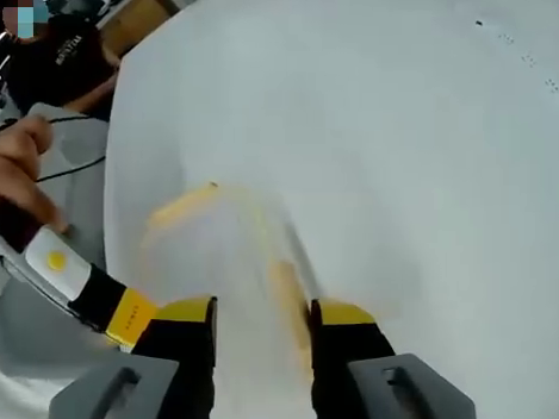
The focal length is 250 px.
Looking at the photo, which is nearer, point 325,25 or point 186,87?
point 325,25

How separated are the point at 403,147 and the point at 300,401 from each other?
225mm

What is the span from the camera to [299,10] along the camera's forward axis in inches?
11.44

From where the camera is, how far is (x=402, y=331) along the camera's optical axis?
0.506 ft

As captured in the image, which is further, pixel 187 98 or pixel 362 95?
pixel 187 98

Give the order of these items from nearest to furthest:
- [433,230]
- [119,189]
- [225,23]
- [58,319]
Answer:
[433,230], [58,319], [119,189], [225,23]

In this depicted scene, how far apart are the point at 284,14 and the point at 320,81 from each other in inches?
6.79

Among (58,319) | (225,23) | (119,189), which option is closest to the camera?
(58,319)

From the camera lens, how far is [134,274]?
25.2cm

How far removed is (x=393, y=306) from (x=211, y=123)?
0.857 ft

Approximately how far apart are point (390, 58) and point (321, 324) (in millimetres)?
261

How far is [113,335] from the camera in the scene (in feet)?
0.226

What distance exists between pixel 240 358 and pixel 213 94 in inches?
11.66

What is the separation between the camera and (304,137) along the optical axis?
0.741ft

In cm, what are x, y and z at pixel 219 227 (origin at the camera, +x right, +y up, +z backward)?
(-5.5, -1.7, -22.9)

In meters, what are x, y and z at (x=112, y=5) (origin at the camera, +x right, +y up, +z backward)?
(-1.294, 1.606, -1.157)

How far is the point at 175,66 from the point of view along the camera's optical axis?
351mm

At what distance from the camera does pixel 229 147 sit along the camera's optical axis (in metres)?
0.252

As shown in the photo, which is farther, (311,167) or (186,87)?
(186,87)

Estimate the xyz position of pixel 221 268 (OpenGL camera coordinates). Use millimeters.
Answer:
(-51, -53, -217)

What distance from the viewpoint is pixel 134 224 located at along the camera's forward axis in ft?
0.899

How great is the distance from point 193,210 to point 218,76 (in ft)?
0.612

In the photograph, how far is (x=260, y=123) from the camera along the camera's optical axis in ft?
0.813
